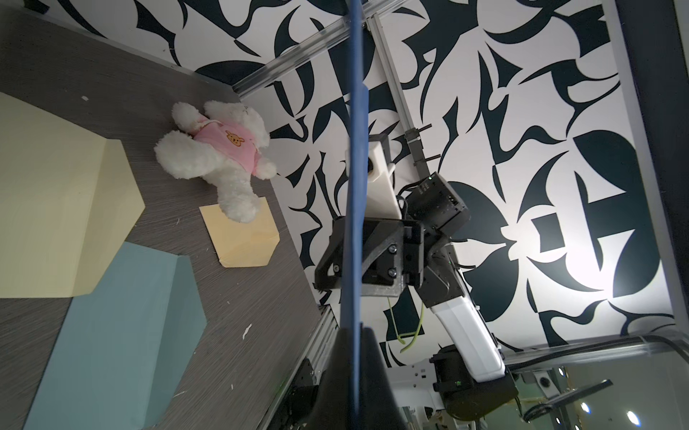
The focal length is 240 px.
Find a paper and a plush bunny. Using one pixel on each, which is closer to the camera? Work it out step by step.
Paper: at (245, 244), depth ≈ 56.1 cm
Plush bunny: at (219, 154), depth ≈ 47.0 cm
Depths: 47.0 < 56.1
Answer: plush bunny
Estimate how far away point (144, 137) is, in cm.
42.5
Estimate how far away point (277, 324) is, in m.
0.589
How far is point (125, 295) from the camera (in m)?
0.332
